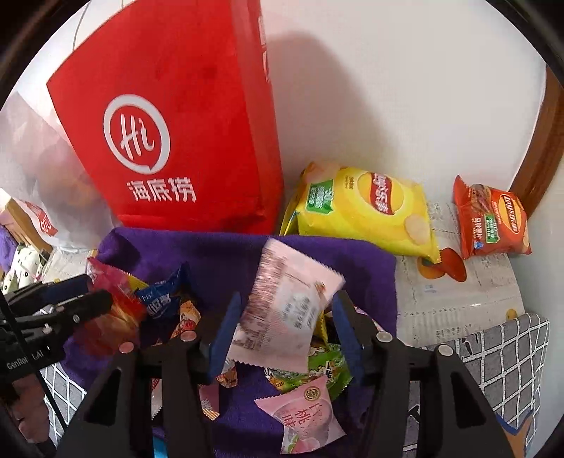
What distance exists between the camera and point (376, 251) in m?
0.197

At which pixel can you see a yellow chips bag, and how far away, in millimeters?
(363, 211), 220 millimeters

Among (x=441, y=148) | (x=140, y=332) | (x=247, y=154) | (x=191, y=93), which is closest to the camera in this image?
(x=191, y=93)

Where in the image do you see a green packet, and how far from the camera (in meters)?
(328, 366), 0.135 meters

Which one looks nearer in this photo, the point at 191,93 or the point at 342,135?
the point at 191,93

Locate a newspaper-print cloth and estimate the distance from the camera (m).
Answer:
[458, 299], 0.188 m

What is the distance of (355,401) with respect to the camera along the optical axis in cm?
12.4

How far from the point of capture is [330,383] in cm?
13.3

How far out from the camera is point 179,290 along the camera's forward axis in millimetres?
180

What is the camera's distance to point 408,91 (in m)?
0.189

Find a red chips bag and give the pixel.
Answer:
(490, 222)

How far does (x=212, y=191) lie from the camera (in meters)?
0.182

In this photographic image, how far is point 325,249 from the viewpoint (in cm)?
20.6

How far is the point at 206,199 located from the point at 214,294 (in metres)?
0.095

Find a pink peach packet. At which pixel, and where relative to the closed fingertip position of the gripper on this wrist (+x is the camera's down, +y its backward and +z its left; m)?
[303, 419], offset (0.087, 0.018, -0.011)

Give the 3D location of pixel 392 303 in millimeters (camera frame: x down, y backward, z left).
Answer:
(56, -168, -93)

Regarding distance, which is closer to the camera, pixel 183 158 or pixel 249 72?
pixel 249 72

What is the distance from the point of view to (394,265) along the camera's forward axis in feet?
0.640

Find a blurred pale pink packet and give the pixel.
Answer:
[286,310]

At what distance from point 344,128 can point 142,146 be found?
0.230m

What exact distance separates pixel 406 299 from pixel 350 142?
204mm

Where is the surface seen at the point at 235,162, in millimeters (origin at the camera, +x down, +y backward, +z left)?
(-59, -157, 39)

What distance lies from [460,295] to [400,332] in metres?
0.101
